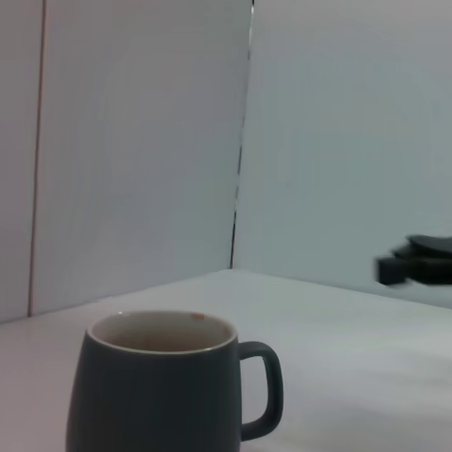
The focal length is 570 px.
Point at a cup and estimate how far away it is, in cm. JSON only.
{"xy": [153, 390], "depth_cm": 26.8}
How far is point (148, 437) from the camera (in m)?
0.269
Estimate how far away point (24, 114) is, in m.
0.544
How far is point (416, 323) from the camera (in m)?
0.696
